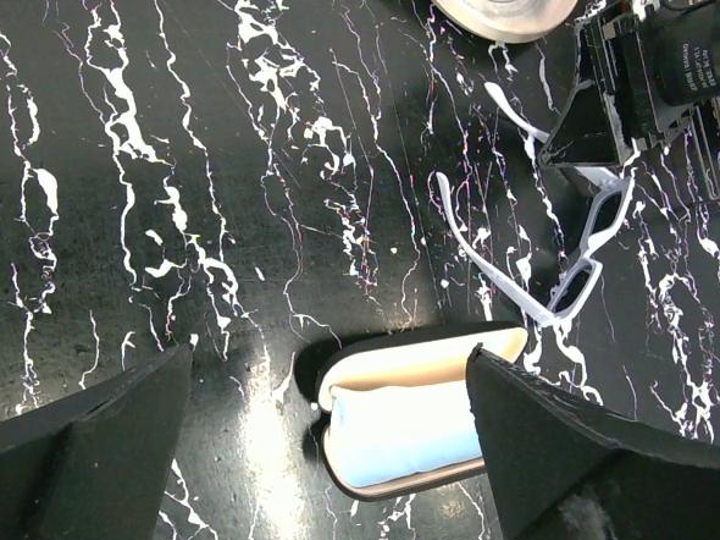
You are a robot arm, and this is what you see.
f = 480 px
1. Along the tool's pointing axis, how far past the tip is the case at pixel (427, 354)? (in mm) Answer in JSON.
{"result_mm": 92}
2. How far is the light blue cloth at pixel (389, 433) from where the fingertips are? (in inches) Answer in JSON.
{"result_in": 7.5}
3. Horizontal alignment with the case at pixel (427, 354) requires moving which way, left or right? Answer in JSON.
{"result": "right"}
